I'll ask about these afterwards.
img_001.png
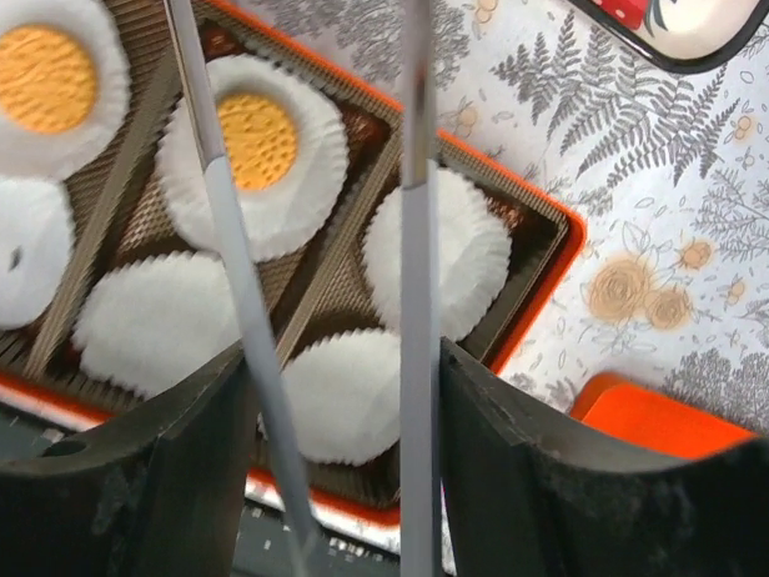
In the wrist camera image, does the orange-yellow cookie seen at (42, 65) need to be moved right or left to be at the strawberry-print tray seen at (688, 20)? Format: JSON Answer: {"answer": "right"}
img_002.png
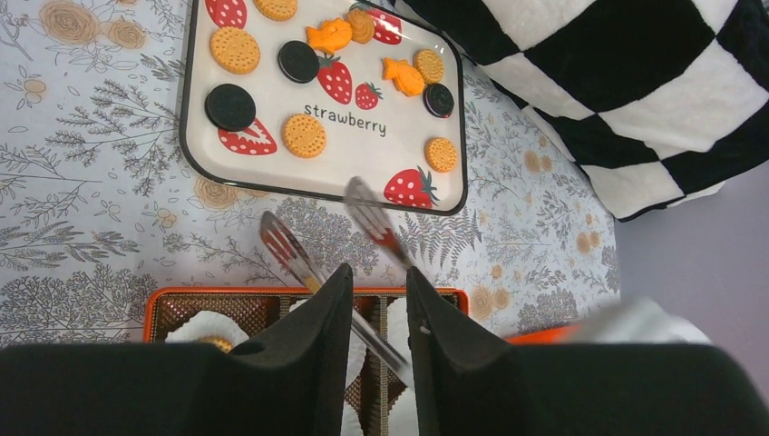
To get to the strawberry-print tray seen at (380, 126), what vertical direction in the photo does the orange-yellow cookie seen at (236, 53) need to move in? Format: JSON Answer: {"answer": "down"}
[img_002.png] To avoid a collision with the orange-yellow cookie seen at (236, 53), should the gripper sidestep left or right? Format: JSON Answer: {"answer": "right"}
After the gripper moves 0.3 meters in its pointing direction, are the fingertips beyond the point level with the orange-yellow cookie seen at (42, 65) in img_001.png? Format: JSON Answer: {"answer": true}
